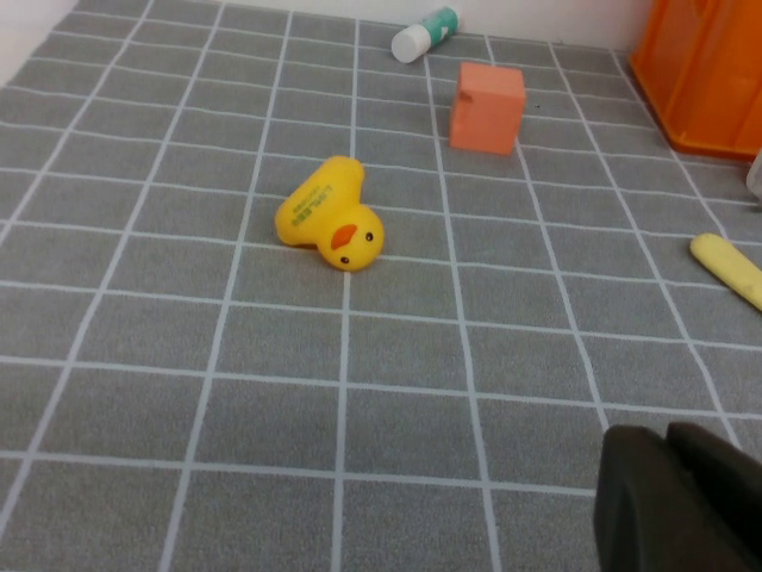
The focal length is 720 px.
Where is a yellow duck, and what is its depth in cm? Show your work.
Location: (324, 215)
Opposite edges: (303, 184), (375, 256)
Size in the image = sqrt((375 - 303)^2 + (256 - 184)^2) = 102 px
Physical size: about 4.2 cm
Depth = focal length * physical size / size in the image = 720 * 4.2 / 102 = 29.6 cm
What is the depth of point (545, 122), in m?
0.436
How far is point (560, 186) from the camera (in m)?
0.383
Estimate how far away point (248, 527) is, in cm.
21.5
